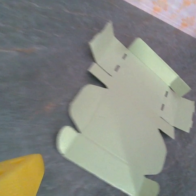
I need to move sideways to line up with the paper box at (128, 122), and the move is 0.016 m to the right.
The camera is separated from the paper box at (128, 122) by 0.316 m.
